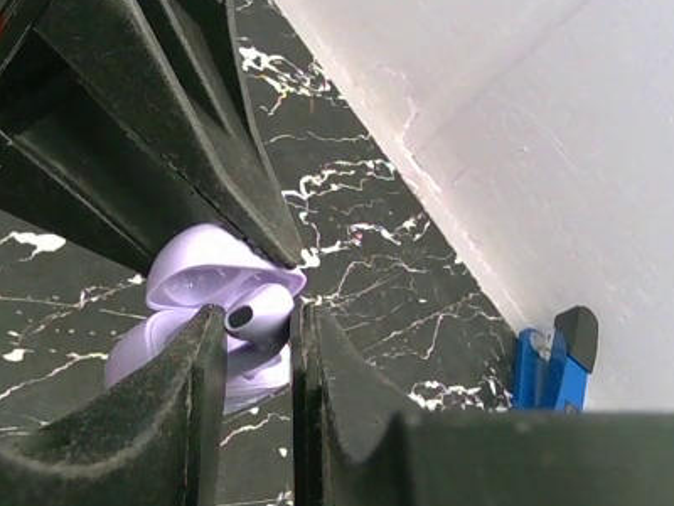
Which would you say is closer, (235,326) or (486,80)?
(235,326)

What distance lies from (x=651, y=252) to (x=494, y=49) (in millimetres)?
211

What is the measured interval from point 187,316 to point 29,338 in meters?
0.190

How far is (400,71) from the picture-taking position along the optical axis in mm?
632

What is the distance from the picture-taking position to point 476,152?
605 mm

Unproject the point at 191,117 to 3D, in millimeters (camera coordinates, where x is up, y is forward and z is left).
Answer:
(31, 147, 33)

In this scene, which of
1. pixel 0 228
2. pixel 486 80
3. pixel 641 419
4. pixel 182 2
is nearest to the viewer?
pixel 641 419

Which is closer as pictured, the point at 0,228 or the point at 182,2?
the point at 182,2

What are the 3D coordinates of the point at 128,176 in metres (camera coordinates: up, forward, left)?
(0.020, 0.169, 0.054)

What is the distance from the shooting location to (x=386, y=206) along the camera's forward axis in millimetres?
570

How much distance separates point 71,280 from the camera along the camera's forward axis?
0.334 m

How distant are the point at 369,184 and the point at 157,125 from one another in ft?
1.418

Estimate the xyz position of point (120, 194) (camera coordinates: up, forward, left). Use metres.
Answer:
(0.015, 0.166, 0.055)

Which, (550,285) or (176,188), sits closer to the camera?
(176,188)

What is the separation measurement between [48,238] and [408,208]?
13.07 inches

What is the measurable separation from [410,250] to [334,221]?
80mm

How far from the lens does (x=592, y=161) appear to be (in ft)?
1.798

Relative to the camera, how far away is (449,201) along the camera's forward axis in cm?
62.7

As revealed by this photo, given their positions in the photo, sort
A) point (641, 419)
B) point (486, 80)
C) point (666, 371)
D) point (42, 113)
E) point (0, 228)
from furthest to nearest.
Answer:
point (486, 80) → point (666, 371) → point (0, 228) → point (42, 113) → point (641, 419)

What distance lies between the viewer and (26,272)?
1.050ft

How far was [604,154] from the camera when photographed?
542 mm

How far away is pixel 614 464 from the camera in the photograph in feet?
0.112

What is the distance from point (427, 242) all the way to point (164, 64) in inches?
17.77
